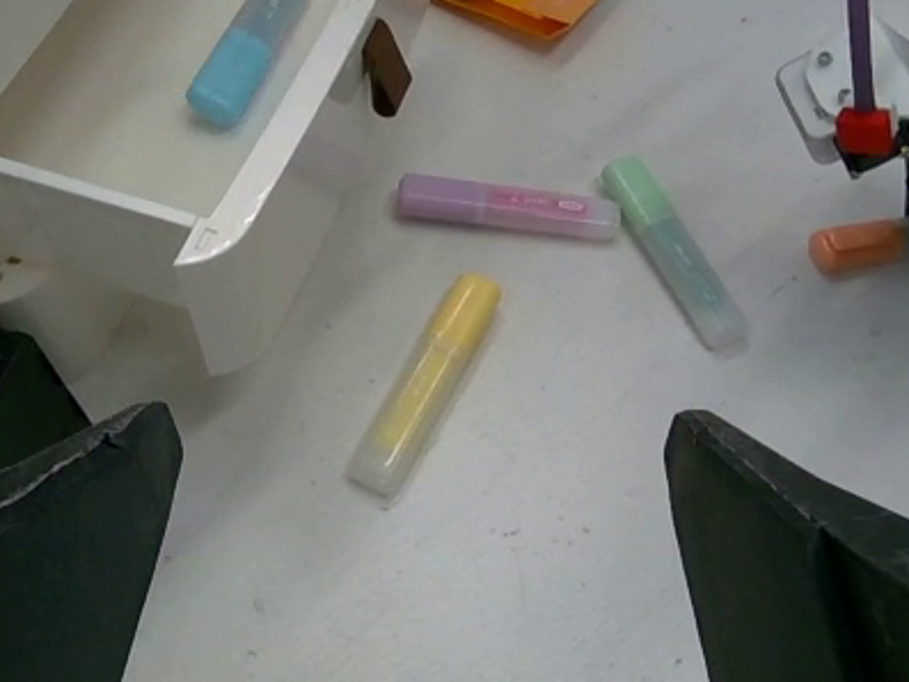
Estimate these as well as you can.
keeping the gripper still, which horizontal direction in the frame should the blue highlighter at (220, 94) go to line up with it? Right.
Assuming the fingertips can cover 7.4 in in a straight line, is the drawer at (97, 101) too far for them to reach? Yep.
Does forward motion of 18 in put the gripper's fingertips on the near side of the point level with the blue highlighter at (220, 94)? Nope.
